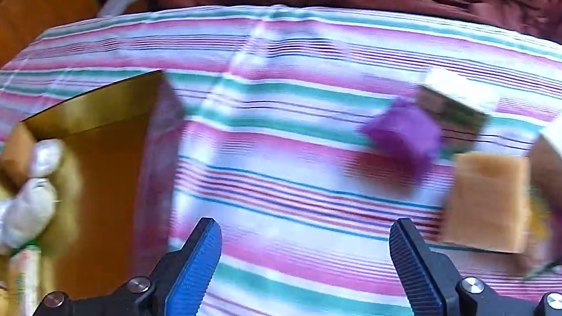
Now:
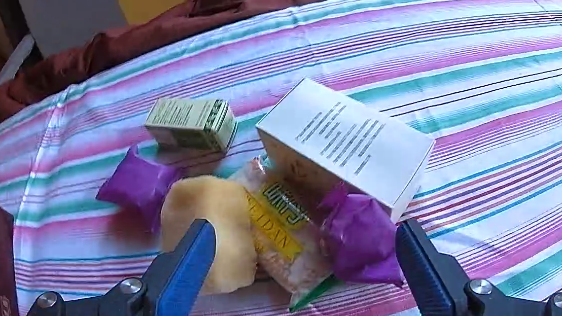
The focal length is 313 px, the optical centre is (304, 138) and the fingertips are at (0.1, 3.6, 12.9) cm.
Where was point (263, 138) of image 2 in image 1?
[538, 143]
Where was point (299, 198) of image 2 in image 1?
[546, 197]
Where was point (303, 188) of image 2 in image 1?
[549, 191]
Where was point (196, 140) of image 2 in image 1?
[465, 118]
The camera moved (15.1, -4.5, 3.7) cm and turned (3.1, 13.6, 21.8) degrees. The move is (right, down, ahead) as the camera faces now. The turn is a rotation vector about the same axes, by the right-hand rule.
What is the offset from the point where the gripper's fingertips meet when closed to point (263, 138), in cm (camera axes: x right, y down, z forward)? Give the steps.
Same point in image 1: (538, 143)
Lens distortion: too large to triangulate
Estimated depth ≈ 19.7 cm
Right of the camera = (x - centre x) × depth / focal length = (263 - 304) × 19.7 / 313 = -2.6 cm
Down from the camera = (y - centre y) × depth / focal length = (138 - 138) × 19.7 / 313 = 0.0 cm
Offset = (right, down, depth) - fingertips = (-2.6, 0.0, 19.7) - (0.1, 3.6, 12.9) = (-2.7, -3.6, 6.8) cm
Is that point where the fingertips would close? no
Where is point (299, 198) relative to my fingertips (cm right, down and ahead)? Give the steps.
Same point in image 1: (546, 197)
Lens distortion: too large to triangulate
Estimated depth ≈ 19.2 cm
Right of the camera = (x - centre x) × depth / focal length = (299 - 304) × 19.2 / 313 = -0.3 cm
Down from the camera = (y - centre y) × depth / focal length = (198 - 138) × 19.2 / 313 = 3.7 cm
Offset = (right, down, depth) - fingertips = (-0.3, 3.7, 19.2) - (0.1, 3.6, 12.9) = (-0.4, 0.1, 6.3) cm
Is that point where the fingertips would close? no
